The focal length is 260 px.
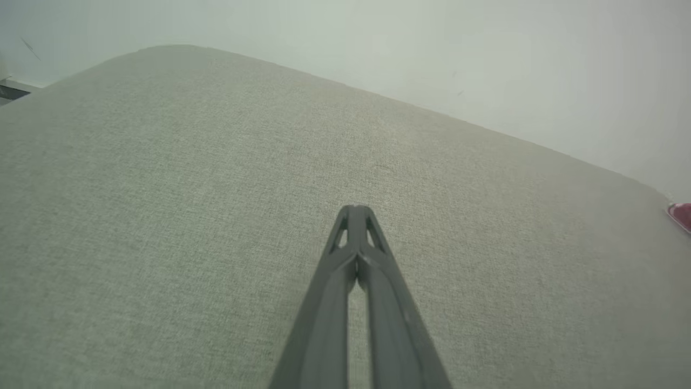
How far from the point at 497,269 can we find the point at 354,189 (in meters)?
0.13

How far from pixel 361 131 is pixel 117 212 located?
0.752 feet

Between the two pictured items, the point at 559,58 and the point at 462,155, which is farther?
the point at 559,58

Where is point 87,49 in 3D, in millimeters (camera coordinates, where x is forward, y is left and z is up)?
(582, 619, 370)

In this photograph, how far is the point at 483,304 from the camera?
0.18 m

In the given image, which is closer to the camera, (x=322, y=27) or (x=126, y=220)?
(x=126, y=220)

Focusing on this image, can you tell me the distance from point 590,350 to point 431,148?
0.753 ft

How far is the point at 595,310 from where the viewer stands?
20.5 centimetres

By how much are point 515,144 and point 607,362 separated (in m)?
0.32

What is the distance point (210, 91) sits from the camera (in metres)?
0.29

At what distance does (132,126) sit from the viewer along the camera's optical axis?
0.22m

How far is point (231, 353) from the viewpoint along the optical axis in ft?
0.43

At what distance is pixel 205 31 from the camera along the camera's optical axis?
55.3cm

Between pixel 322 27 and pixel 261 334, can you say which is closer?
pixel 261 334

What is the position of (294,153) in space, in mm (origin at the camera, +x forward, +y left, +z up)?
(239, 47, 47)

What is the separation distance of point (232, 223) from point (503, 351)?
0.654ft

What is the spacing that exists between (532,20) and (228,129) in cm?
62.7

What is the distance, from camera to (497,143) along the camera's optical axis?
15.10 inches

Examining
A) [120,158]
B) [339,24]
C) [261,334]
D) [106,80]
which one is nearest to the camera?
[261,334]

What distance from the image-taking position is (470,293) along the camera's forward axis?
18.6cm

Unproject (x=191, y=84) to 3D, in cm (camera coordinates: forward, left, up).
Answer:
(29.3, 17.7, 13.8)

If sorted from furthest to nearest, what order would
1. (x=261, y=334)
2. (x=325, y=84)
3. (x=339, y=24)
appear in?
(x=339, y=24) → (x=325, y=84) → (x=261, y=334)

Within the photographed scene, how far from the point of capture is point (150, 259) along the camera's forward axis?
0.15 m
